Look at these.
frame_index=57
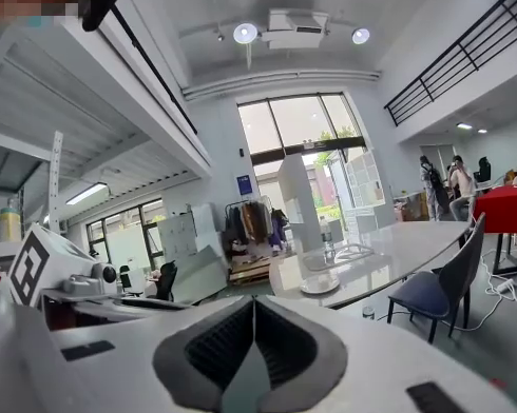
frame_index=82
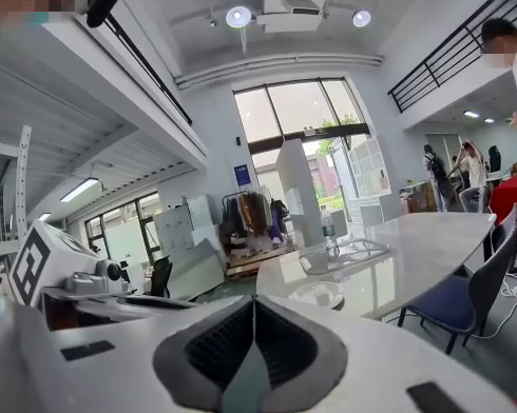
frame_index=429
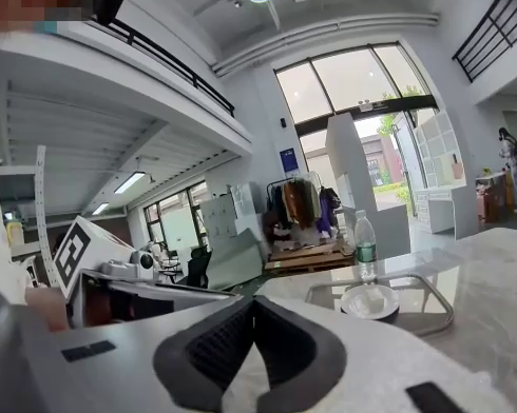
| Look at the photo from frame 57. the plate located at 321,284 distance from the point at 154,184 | 4.31 m. |
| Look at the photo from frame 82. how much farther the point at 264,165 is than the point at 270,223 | 0.74 m. |
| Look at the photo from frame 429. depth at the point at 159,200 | 4.89 m. |
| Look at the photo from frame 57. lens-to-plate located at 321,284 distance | 0.55 m. |
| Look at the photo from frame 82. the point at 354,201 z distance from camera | 3.27 m. |
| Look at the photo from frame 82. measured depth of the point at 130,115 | 1.26 m. |
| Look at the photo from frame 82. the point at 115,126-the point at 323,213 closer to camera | The point at 323,213. |
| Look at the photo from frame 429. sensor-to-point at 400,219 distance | 1.41 m. |
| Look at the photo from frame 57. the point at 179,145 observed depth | 2.09 m. |
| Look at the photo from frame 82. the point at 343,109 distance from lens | 3.99 m. |
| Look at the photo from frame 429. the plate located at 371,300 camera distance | 0.34 m. |
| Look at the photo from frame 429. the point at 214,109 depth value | 2.12 m. |
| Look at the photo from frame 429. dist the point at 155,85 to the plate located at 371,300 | 2.21 m. |
